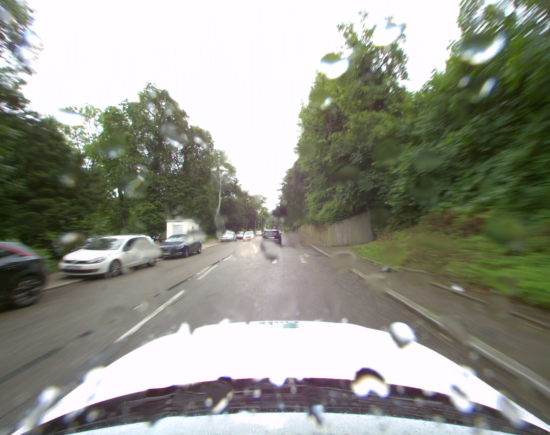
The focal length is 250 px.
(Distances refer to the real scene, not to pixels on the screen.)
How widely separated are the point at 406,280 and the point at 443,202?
361 centimetres

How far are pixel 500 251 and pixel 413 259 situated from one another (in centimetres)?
286

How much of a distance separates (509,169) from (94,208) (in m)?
15.6

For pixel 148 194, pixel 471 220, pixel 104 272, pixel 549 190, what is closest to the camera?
pixel 549 190

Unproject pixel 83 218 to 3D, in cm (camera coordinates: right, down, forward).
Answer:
(-865, 5, 1117)

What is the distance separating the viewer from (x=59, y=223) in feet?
33.4

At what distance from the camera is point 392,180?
526 inches

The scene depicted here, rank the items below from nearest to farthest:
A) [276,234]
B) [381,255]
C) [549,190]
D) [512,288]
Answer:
[512,288]
[549,190]
[381,255]
[276,234]

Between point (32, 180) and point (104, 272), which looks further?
point (32, 180)

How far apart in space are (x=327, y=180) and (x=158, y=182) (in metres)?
23.0

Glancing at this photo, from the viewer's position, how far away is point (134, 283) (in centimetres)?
745

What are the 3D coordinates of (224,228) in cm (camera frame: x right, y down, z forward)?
(-964, 225, 4766)

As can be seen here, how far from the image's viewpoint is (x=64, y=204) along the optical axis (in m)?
10.0

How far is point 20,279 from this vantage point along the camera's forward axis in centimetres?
550

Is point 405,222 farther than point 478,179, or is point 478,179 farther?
point 405,222

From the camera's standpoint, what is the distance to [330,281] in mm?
7085

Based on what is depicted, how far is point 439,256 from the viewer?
701cm

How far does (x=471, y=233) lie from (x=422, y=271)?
5.37 ft

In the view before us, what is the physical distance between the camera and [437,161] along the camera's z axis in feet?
28.8

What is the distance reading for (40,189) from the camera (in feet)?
33.8

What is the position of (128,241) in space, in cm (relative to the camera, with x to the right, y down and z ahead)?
(-604, 99, 1020)

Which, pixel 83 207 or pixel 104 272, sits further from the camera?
pixel 83 207

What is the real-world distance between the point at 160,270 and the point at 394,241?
10597 millimetres
